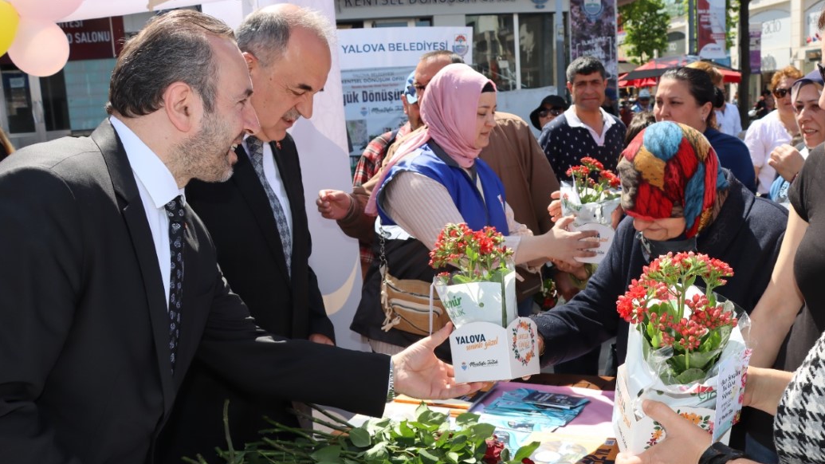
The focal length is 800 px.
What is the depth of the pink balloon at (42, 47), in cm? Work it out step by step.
Edges: (7, 51), (69, 51)
True size ≈ 31.2 cm
Apparent size = 69 − 7 = 62 px
Distance = focal length × true size ÷ apparent size = 800 × 31.2 ÷ 62 = 402.6 cm
